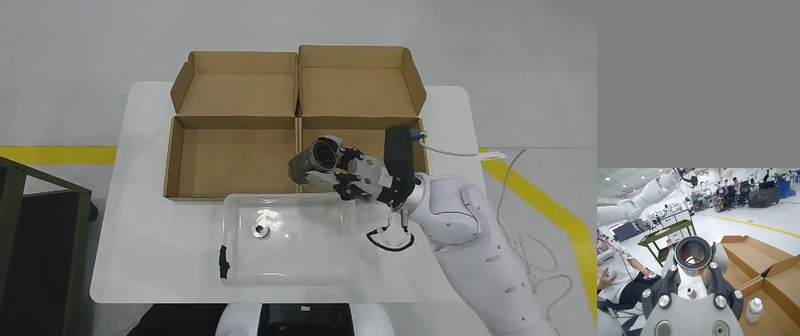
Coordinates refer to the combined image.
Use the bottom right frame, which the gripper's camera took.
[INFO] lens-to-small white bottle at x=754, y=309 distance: 17 centimetres
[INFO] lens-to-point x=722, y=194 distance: 385 centimetres
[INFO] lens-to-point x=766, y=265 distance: 32 centimetres
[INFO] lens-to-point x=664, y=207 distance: 530 centimetres
